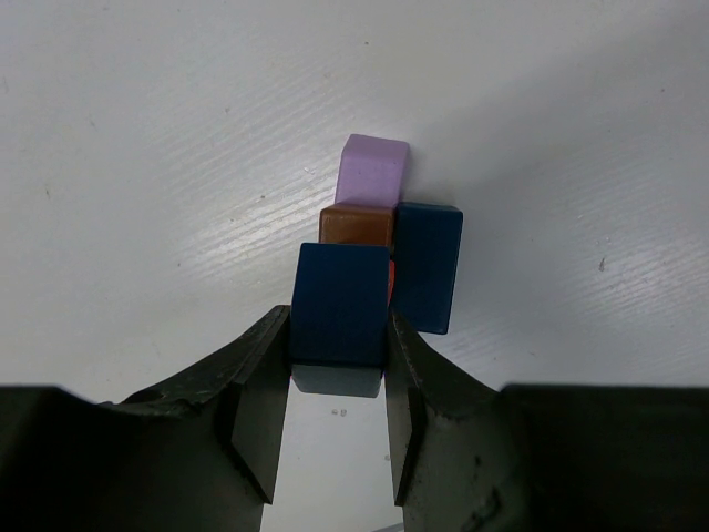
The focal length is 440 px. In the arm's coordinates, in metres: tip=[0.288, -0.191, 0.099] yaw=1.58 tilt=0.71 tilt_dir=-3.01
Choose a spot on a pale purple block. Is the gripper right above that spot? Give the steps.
Pale purple block: at (373, 173)
Going straight down, the gripper lands at: (336, 318)
Gap right in the image ≈ 0.007 m
Gap up in the image ≈ 0.051 m
Image right, in the arm's axes = (cos(yaw), sin(yaw)) = (cos(1.58), sin(1.58)) = (-0.009, 1.000)
Image up, in the arm's axes = (-sin(yaw), cos(yaw)) = (-1.000, -0.009)
Move = gap right × image right + gap up × image up = 0.007 × (-0.009, 1.000) + 0.051 × (-1.000, -0.009) = (-0.051, 0.007) m
Goal = tip + move = (0.288, -0.191) + (-0.051, 0.007) = (0.237, -0.184) m
Length of the move = √((-0.051)² + 0.007²) = 0.051 m
Lined up (within 0.02 m)? 0.051 ≥ 0.02, so no
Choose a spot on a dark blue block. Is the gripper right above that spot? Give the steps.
Dark blue block: at (337, 299)
Going straight down, the gripper lands at: (336, 318)
Gap right in the image ≈ 0.002 m
Gap up in the image ≈ 0.010 m
Image right, in the arm's axes = (cos(yaw), sin(yaw)) = (cos(1.58), sin(1.58)) = (-0.009, 1.000)
Image up, in the arm's axes = (-sin(yaw), cos(yaw)) = (-1.000, -0.009)
Move = gap right × image right + gap up × image up = 0.002 × (-0.009, 1.000) + 0.010 × (-1.000, -0.009) = (-0.010, 0.002) m
Goal = tip + move = (0.288, -0.191) + (-0.010, 0.002) = (0.278, -0.189) m
Length of the move = √((-0.010)² + 0.002²) = 0.010 m
Lined up (within 0.02 m)? 0.010 < 0.02, so yes
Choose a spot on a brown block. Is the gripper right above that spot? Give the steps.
Brown block: at (358, 225)
Going straight down, the gripper lands at: (336, 318)
Gap right in the image ≈ 0.003 m
Gap up in the image ≈ 0.029 m
Image right, in the arm's axes = (cos(yaw), sin(yaw)) = (cos(1.58), sin(1.58)) = (-0.009, 1.000)
Image up, in the arm's axes = (-sin(yaw), cos(yaw)) = (-1.000, -0.009)
Move = gap right × image right + gap up × image up = 0.003 × (-0.009, 1.000) + 0.029 × (-1.000, -0.009) = (-0.029, 0.003) m
Goal = tip + move = (0.288, -0.191) + (-0.029, 0.003) = (0.259, -0.188) m
Length of the move = √((-0.029)² + 0.003²) = 0.029 m
Lined up (within 0.02 m)? 0.029 ≥ 0.02, so no
